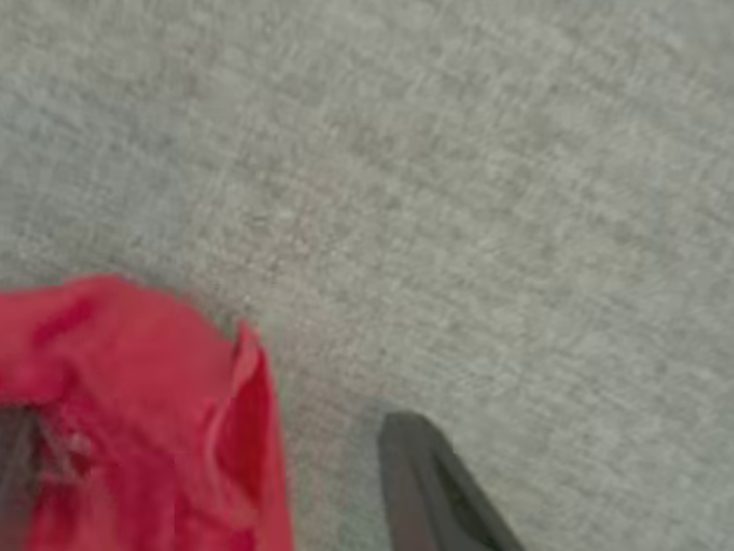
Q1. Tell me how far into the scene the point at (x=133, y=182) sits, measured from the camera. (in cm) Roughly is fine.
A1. 10 centimeters

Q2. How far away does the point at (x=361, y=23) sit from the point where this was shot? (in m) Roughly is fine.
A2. 0.11 meters

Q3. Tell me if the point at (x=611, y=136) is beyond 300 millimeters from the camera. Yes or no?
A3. no

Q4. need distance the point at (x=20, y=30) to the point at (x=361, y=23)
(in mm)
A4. 41 millimeters

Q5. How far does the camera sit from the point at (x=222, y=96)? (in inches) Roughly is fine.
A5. 4 inches

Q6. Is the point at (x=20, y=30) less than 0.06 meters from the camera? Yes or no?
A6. no

